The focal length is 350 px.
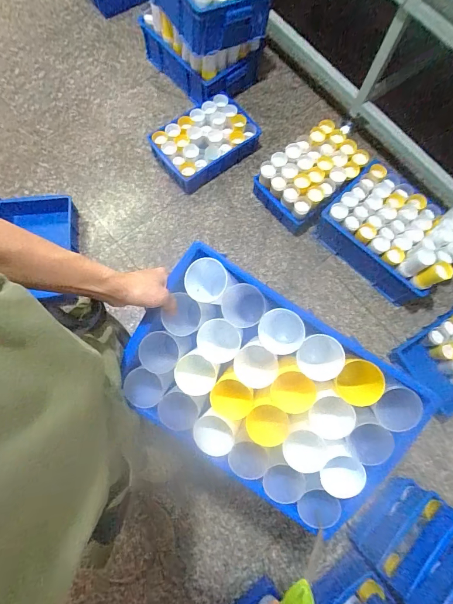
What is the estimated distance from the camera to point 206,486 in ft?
3.752

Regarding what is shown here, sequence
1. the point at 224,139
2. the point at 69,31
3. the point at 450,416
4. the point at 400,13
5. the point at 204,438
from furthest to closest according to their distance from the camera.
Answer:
the point at 69,31 > the point at 224,139 > the point at 450,416 > the point at 400,13 > the point at 204,438

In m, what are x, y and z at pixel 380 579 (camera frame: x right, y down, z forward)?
(0.403, 0.728, 0.907)

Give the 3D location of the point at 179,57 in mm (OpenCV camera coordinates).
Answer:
(-198, -1026, 1451)

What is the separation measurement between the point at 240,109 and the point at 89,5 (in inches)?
41.31

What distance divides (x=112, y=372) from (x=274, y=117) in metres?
1.453

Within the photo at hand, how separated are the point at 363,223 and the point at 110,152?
1.084m

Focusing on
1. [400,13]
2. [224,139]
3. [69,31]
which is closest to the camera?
[400,13]

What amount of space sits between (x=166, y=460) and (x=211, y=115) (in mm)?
1341

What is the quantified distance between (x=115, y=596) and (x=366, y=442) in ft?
3.391

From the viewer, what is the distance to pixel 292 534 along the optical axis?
1.105 m

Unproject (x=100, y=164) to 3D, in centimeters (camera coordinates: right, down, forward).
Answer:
(-53.7, -58.4, 147.0)

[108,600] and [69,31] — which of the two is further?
[69,31]

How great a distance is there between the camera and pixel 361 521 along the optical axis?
3.566 ft

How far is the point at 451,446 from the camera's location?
1160mm

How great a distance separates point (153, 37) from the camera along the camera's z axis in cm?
149.7

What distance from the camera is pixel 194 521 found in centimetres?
113.5

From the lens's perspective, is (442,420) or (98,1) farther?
(98,1)

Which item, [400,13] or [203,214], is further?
[203,214]

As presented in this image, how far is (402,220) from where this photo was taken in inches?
48.20

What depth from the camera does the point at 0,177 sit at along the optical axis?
1464 millimetres

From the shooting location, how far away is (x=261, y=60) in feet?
4.918

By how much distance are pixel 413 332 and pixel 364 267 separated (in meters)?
0.297
